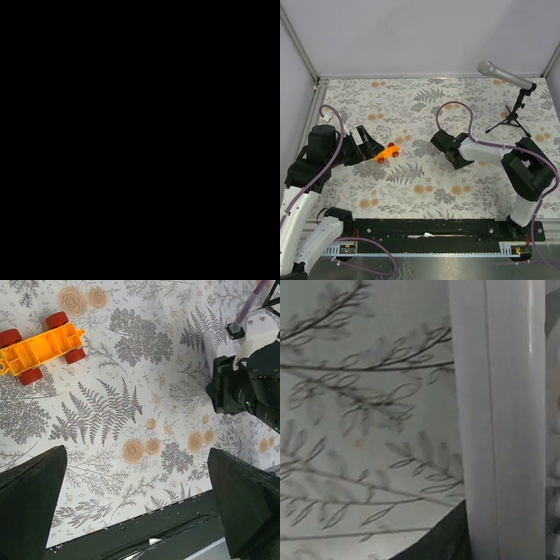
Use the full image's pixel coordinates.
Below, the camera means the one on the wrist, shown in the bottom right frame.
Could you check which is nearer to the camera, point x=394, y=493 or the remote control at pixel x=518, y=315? the remote control at pixel x=518, y=315
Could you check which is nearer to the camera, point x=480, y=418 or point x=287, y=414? point x=480, y=418
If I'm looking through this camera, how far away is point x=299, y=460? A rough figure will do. about 14 centimetres
